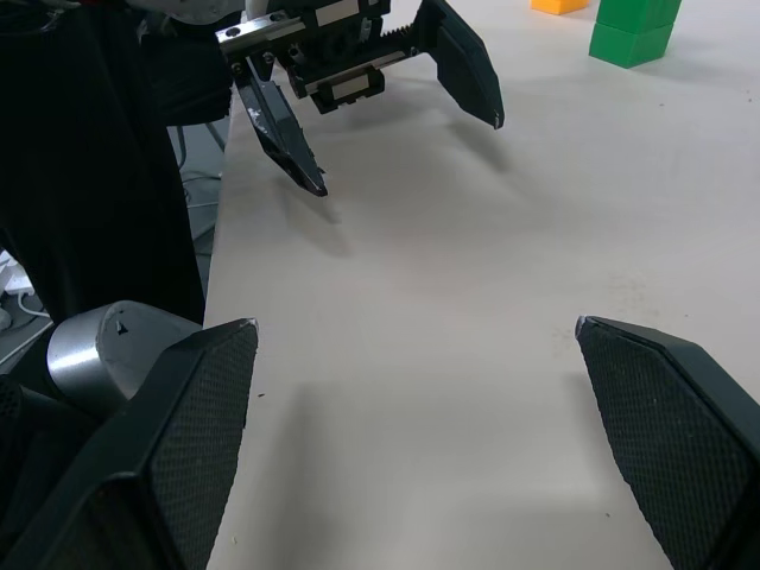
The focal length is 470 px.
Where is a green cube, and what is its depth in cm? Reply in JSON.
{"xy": [634, 26], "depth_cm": 25.5}
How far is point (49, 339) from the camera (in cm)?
31.4
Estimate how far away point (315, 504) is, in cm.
10.8
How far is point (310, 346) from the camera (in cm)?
14.2
